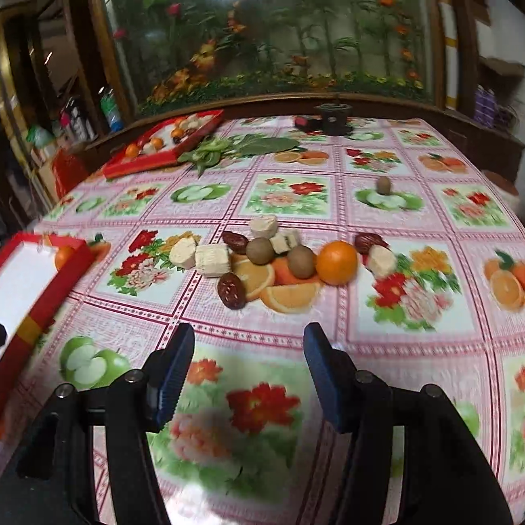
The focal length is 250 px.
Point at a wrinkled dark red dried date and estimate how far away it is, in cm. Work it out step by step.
Location: (231, 290)
Opposite edges: (223, 275), (240, 308)
Span in pixels = √((240 − 223)² + (308 − 275)²) = 37 px
Physical span ≈ 2.6 cm
Depth = focal length × physical span / span in pixels = 250 × 2.6 / 37 = 17.6 cm
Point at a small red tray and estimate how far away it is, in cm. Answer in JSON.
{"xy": [119, 166], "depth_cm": 40.3}
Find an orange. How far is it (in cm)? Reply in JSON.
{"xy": [336, 265], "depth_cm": 15.6}
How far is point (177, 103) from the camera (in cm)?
106.7
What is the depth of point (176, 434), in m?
0.11
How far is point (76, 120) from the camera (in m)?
1.19
